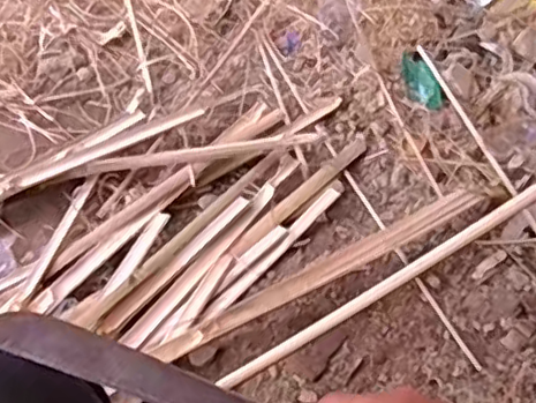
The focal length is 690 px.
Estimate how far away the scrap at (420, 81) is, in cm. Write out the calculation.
Endpoints: (404, 52), (438, 110)
Real span ≈ 11.4 cm
Span in pixels = sqrt((438 - 404)^2 + (110 - 52)^2) = 67 px
Distance from the camera = focal length * real span / span in pixels = 690 * 11.4 / 67 = 117.4 cm
